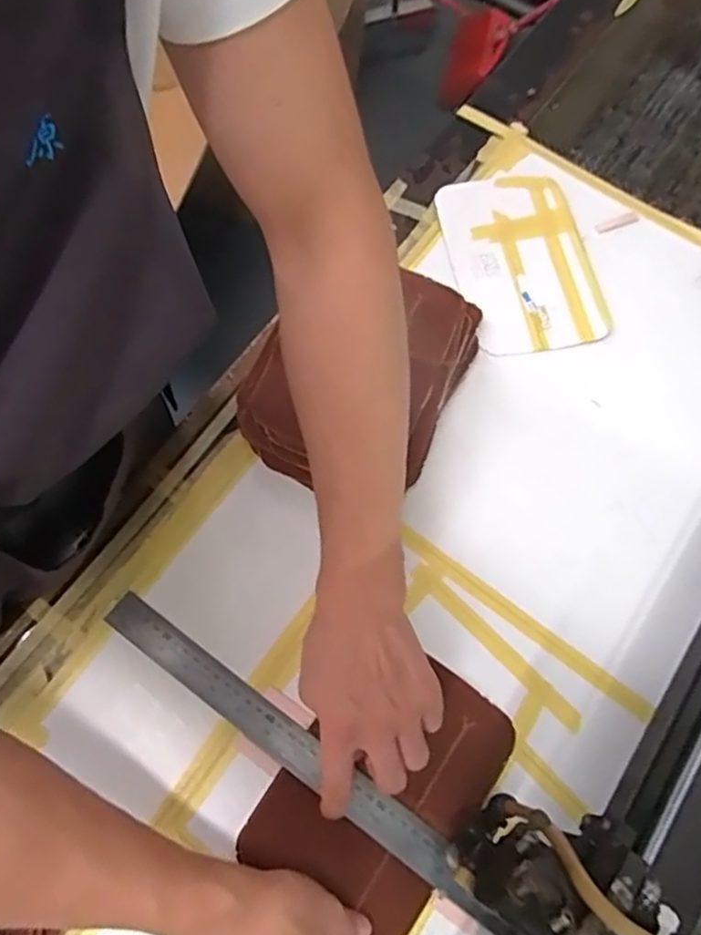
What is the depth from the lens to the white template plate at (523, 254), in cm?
65.9
